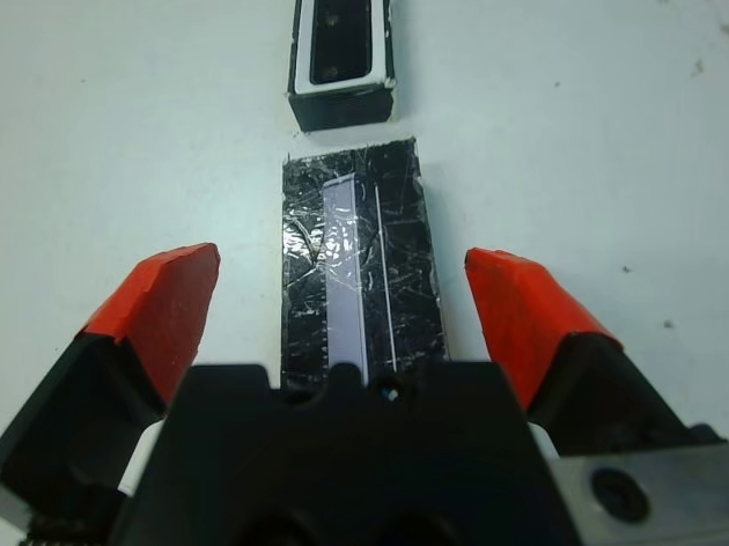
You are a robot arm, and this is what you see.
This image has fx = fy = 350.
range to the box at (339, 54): 17.2cm.
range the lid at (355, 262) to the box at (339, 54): 11.2cm.
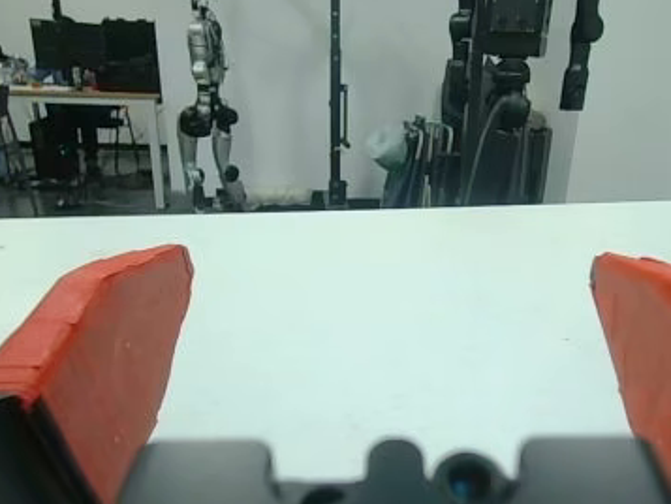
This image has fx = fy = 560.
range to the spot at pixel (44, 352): 8.2cm.
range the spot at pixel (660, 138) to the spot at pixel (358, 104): 166.0cm.
